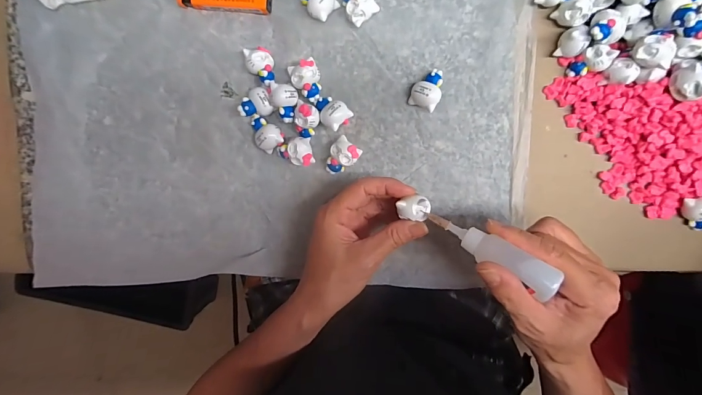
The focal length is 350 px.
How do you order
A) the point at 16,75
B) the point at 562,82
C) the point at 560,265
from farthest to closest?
1. the point at 16,75
2. the point at 562,82
3. the point at 560,265

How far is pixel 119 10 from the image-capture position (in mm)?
313

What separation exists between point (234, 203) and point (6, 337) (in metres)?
1.655

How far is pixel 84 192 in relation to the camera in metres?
0.338

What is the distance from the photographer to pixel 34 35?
12.55 inches

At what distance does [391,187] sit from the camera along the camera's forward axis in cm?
27.5

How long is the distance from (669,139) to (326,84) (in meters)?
0.294

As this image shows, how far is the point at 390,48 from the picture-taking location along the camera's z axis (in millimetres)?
308

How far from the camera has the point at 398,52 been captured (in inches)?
12.16

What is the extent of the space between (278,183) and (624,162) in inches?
12.24

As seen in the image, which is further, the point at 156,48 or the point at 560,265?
the point at 156,48

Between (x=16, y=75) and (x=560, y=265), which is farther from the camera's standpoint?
(x=16, y=75)

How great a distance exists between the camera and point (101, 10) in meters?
0.313

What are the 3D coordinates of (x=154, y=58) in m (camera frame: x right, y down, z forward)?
(-0.181, -0.129, 0.318)

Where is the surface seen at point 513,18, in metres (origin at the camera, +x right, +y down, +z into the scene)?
(0.140, -0.155, 0.293)

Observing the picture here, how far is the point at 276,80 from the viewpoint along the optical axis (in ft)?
1.037

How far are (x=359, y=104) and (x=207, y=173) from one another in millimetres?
157

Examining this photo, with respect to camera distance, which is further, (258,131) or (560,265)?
(258,131)

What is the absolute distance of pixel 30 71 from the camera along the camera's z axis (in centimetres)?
32.4

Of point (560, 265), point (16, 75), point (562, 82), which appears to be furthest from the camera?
point (16, 75)

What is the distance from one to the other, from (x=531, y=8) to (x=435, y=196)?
18.0 centimetres

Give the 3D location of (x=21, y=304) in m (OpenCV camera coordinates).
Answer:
(-1.198, 0.389, 1.281)

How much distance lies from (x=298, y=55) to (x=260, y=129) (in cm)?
7.7
